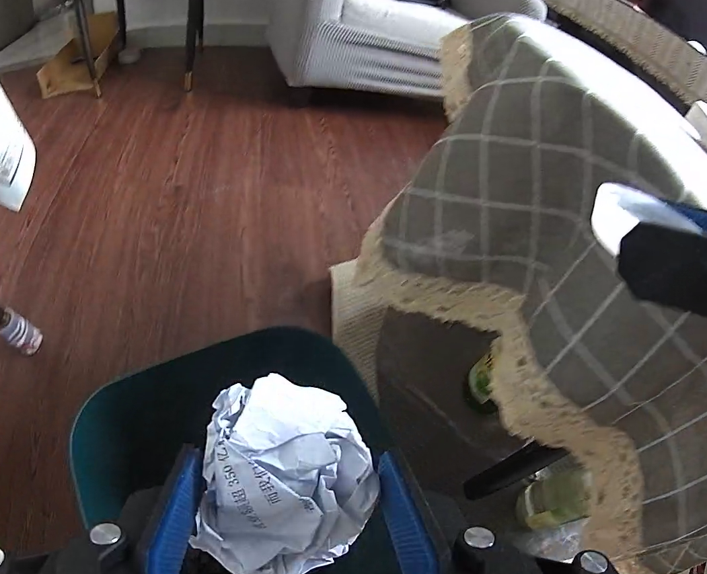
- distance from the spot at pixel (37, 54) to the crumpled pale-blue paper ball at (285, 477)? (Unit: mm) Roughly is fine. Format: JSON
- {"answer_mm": 2066}
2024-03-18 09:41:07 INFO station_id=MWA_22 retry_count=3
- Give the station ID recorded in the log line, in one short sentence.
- The station ID is MWA_22.
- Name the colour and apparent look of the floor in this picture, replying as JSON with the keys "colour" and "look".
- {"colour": "reddish brown", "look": "wood grain"}
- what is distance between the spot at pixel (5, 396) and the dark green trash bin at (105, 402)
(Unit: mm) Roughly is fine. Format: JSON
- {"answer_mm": 401}
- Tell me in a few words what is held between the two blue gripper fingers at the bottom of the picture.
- A crumpled ball of paper
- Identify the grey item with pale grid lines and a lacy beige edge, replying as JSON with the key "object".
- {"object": "tablecloth"}
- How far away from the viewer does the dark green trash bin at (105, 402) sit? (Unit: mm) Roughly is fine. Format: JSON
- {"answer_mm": 254}
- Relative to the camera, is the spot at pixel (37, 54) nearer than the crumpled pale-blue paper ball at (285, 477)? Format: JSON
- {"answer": false}
